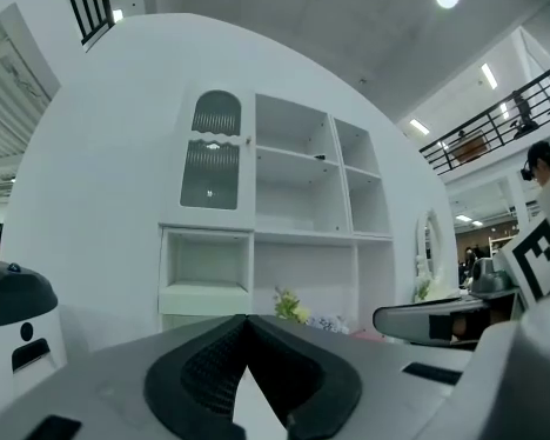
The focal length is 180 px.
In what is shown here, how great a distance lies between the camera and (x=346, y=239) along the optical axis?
2.351ft

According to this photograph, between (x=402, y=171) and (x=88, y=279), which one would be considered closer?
(x=88, y=279)

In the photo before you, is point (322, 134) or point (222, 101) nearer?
point (222, 101)

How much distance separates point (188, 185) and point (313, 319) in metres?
0.55

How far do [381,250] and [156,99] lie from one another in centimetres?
143.9

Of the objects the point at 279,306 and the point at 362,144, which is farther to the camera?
the point at 362,144

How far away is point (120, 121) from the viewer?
65.2cm

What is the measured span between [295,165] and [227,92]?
0.42 meters

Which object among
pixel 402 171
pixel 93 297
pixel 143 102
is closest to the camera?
pixel 93 297

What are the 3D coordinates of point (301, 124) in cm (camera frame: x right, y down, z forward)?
(15.2, -50.9, 90.0)

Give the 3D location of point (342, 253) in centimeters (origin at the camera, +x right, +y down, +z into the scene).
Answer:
(36.7, 17.7, 94.6)

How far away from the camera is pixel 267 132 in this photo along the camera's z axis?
3.073 feet

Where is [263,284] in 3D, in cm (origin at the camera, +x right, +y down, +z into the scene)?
(-4.4, 28.1, 75.1)

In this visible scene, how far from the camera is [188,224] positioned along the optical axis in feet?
1.53

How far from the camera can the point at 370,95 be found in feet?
12.40

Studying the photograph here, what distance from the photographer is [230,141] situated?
0.58m

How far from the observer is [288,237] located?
64.9cm

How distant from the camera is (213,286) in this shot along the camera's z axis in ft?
1.73

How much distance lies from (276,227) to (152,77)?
120.3 cm

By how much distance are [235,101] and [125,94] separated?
2.446 ft

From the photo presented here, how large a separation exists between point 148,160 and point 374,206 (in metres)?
1.14

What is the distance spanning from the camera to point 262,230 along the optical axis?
56.4cm

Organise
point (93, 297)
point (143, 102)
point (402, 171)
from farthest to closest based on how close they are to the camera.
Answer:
point (402, 171), point (143, 102), point (93, 297)
